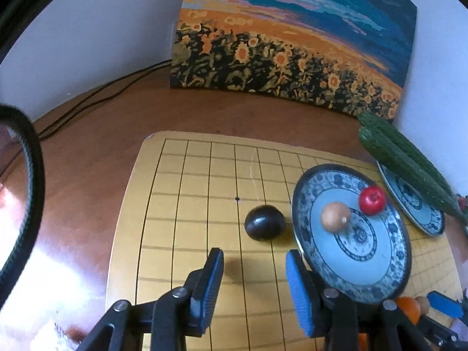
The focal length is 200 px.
Does the blue-patterned plate near (360,264) come before or after the image centre in a right-to-left scan?
A) after
B) before
B
If a robot that mixes up left and right were told to grab the one on the left in this view, which of the red fruit near (372,200) or the black plum would it grab?
A) the black plum
B) the red fruit
B
When shrinking the frame from the left edge only, which survives the crop longest, the black plum or the brown round fruit near (336,216)?
A) the black plum
B) the brown round fruit
B
Pushing the red fruit near (372,200) from its left side in the image, would it travel toward the edge or the middle of the photo?
A) the edge
B) the middle
A
